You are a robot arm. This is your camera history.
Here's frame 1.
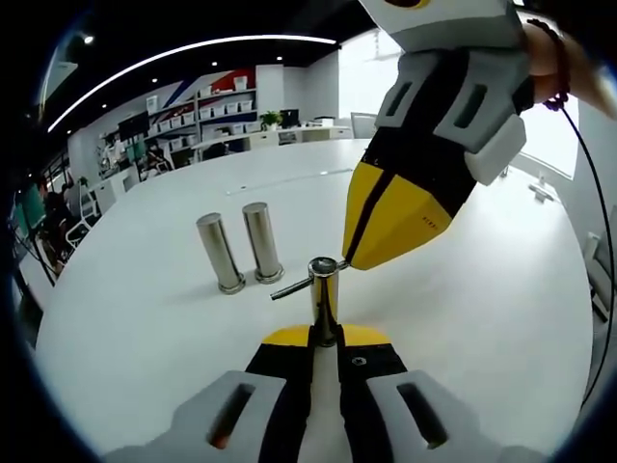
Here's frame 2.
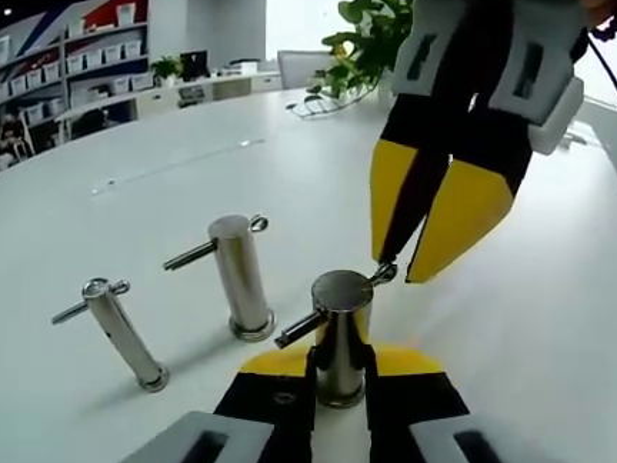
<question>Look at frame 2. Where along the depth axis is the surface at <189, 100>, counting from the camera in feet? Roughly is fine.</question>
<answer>12 feet</answer>
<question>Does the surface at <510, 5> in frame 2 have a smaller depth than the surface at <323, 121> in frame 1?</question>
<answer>yes</answer>
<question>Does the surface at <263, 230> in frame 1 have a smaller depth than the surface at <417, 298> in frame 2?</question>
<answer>yes</answer>
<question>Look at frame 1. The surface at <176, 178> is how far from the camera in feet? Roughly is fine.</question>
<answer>2 feet</answer>
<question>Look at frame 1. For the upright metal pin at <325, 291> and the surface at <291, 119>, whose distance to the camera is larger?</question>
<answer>the surface at <291, 119></answer>
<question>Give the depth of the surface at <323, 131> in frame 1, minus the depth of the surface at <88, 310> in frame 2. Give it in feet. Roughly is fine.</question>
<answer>10 feet</answer>
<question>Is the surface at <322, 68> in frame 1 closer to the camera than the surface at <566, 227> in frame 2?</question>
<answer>no</answer>
